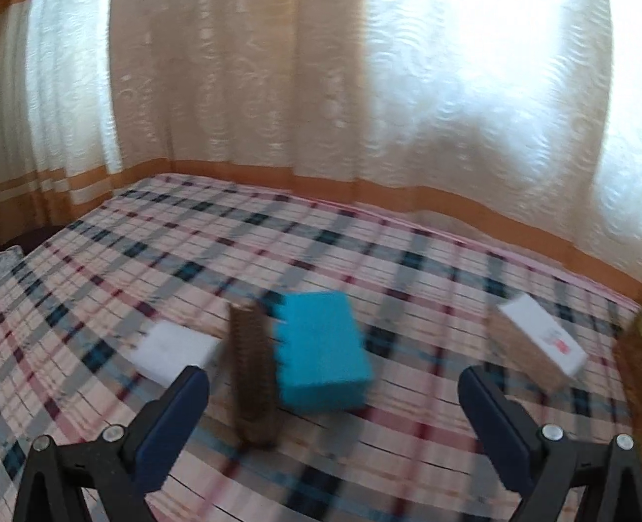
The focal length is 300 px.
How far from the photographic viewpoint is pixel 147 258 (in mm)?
257

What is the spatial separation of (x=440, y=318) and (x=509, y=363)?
0.210 ft

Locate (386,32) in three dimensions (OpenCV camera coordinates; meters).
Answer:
(0.059, -0.220, 0.223)

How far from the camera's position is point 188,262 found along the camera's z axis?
0.253m

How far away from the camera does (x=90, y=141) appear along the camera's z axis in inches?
17.64

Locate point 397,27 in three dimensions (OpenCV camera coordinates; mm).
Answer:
(69, -224, 217)

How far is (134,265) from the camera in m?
0.247

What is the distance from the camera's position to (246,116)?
351 millimetres

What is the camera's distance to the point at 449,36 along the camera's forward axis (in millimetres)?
227

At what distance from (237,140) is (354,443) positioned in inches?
14.89

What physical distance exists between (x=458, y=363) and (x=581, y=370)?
0.121 metres

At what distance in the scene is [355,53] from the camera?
24.9 cm

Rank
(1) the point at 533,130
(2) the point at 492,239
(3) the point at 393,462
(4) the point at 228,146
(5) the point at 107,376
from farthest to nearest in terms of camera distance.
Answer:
(4) the point at 228,146 > (2) the point at 492,239 > (1) the point at 533,130 > (5) the point at 107,376 > (3) the point at 393,462

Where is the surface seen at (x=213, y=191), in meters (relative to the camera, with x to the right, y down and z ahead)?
(-0.147, -0.096, 0.389)

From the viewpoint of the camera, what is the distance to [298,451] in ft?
0.419

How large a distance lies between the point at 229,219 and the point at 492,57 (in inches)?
13.45

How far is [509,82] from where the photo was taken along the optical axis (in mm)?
227

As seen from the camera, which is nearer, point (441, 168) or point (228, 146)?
point (441, 168)

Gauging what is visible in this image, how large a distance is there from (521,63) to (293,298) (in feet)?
1.030

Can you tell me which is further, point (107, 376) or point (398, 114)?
point (398, 114)

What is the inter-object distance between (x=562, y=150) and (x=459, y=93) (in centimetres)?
12.6

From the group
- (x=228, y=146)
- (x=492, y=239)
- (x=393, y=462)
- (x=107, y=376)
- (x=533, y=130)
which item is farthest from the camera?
(x=228, y=146)
